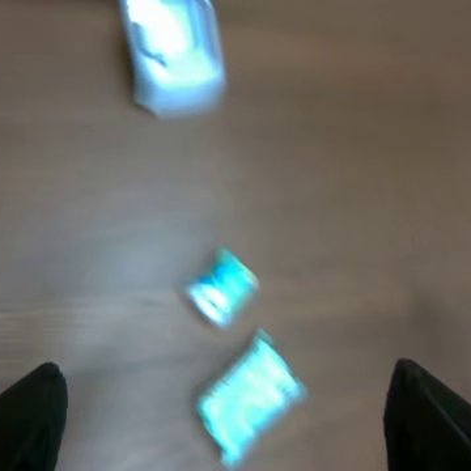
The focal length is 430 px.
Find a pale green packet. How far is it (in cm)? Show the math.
Pixel: (250, 398)
Edge pixels: (210, 434), (283, 361)
Size in the image = sqrt((283 - 210)^2 + (434 - 361)^2) = 103 px
Actual size ≈ 11.4 cm
Depth = focal length * actual size / size in the image = 430 * 11.4 / 103 = 47.6 cm
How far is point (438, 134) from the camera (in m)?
0.676
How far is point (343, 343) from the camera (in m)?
0.540
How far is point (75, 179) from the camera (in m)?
0.482
